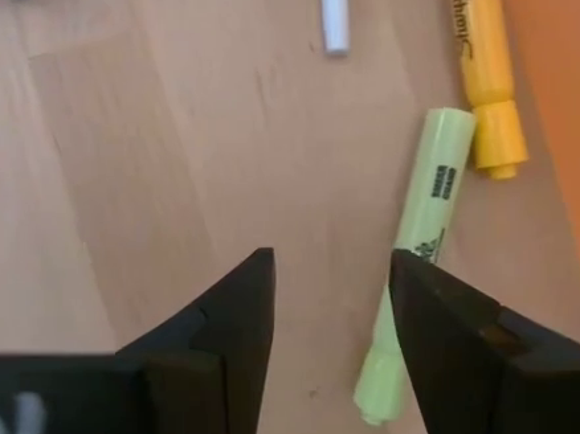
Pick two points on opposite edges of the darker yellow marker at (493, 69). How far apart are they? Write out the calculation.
Physical size ≈ 1.7 cm
Edges: (463, 75), (511, 67)
Size in pixels = √((511 − 463)² + (75 − 67)²) = 49 px
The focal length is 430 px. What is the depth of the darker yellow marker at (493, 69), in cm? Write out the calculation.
Depth = focal length × physical size / size in pixels = 430 × 1.7 / 49 = 14.9 cm
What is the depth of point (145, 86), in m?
0.17
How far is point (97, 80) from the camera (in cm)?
16.8
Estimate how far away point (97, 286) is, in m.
0.17
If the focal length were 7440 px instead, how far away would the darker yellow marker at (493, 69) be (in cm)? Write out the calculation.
Depth = focal length × physical size / size in pixels = 7440 × 1.7 / 49 = 258.1 cm
